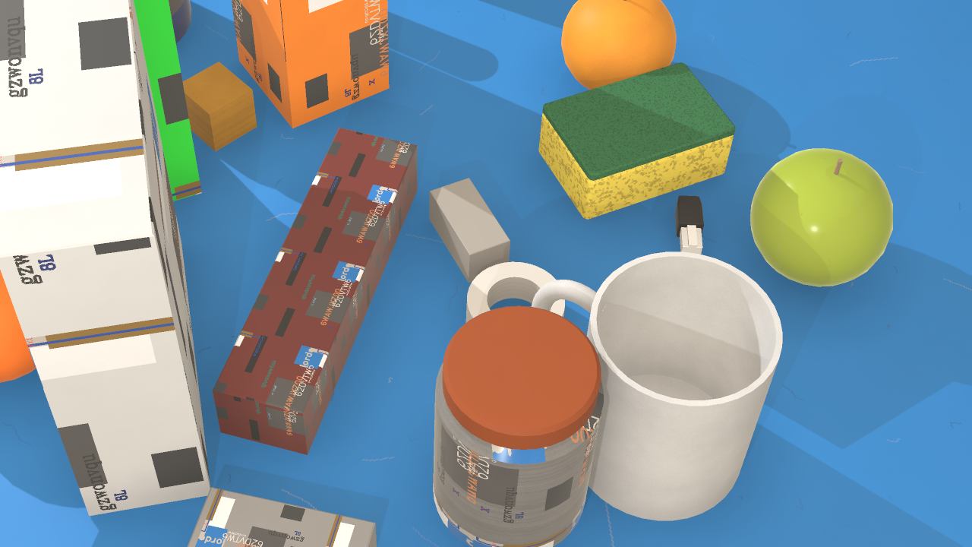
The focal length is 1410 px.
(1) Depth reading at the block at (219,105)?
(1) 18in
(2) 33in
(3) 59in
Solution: 2
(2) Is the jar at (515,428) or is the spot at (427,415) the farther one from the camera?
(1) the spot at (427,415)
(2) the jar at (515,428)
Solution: 1
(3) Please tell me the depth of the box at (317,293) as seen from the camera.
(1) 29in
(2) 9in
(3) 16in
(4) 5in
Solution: 1
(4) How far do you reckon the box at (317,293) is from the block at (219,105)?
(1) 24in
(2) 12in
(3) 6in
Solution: 3
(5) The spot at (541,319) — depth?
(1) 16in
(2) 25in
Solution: 2
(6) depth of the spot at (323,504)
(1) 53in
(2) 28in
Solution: 2
